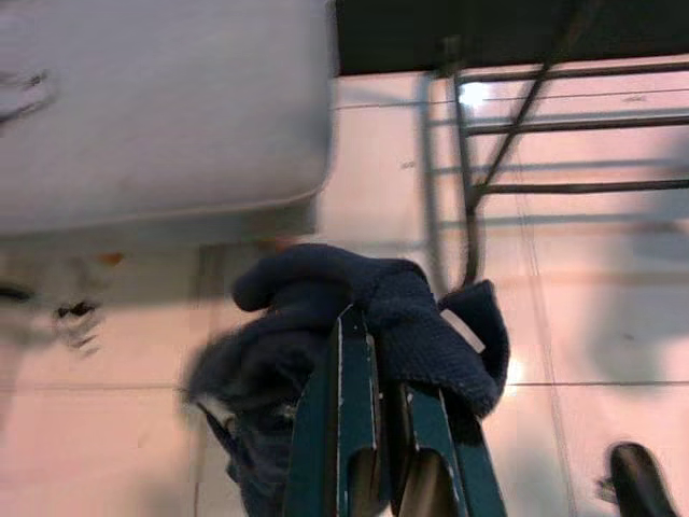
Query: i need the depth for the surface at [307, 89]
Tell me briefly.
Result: Depth: 49.5 centimeters.
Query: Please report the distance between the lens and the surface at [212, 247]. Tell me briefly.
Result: About 84.6 centimeters.
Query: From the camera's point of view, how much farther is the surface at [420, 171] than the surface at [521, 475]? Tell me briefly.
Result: Around 21.3 centimeters, I think.
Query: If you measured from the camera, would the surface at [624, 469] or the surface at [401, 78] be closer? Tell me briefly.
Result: The surface at [624, 469] is the nearer one.
